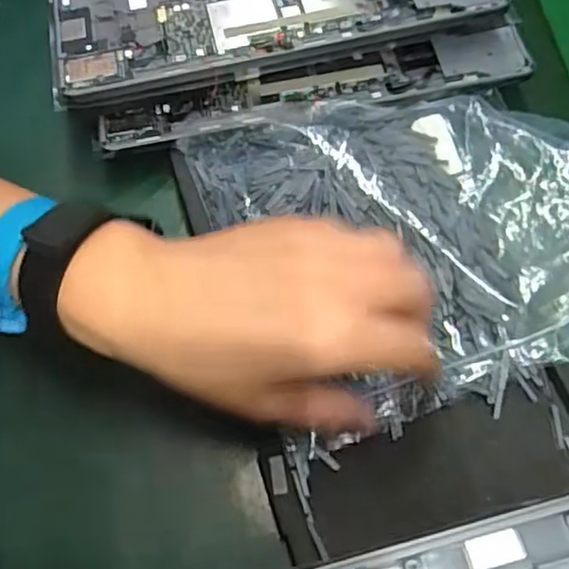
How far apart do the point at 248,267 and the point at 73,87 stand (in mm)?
168

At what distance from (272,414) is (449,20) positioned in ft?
0.782

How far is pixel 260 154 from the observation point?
0.359m

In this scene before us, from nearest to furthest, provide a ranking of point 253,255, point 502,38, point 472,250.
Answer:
point 253,255
point 472,250
point 502,38

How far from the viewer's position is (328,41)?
0.360 meters

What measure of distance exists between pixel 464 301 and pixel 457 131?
4.15 inches

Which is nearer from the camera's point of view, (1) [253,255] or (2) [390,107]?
(1) [253,255]

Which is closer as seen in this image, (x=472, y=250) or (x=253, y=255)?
(x=253, y=255)

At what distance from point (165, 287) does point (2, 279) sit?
2.78 inches

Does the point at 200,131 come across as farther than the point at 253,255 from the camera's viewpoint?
Yes

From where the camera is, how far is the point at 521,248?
34.8cm

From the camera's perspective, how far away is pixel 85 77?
345mm

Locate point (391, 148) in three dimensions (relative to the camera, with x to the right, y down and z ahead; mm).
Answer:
(60, -79, 372)

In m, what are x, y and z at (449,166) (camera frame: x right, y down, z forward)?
(0.091, -0.068, 0.370)

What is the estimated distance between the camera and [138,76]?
34.7 cm

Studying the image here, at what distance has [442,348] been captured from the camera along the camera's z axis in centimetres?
33.2

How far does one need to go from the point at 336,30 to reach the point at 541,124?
0.402 feet

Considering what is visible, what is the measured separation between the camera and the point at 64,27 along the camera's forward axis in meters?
0.360

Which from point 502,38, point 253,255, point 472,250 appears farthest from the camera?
point 502,38

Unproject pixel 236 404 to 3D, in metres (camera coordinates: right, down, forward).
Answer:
(-0.020, 0.046, 0.260)

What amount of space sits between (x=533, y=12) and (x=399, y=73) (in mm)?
154

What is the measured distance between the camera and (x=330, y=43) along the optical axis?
358mm

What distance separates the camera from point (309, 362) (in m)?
0.249
